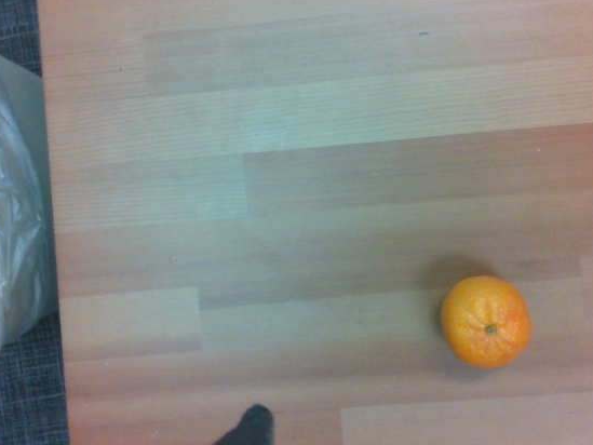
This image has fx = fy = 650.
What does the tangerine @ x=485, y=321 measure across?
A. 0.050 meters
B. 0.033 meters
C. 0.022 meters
A
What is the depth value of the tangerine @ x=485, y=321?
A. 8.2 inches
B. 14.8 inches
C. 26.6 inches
B
